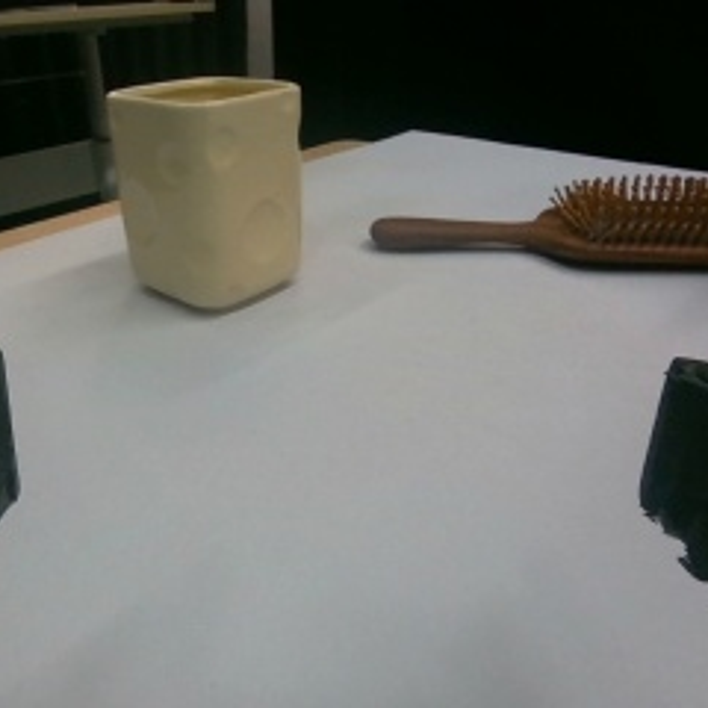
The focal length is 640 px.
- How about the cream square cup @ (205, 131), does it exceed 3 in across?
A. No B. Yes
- B.
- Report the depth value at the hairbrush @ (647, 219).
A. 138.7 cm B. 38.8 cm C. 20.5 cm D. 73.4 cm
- B.
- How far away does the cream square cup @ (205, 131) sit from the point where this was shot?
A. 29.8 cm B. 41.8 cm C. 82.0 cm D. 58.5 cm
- A.
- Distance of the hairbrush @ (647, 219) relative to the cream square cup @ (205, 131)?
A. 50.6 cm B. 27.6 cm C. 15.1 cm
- B.
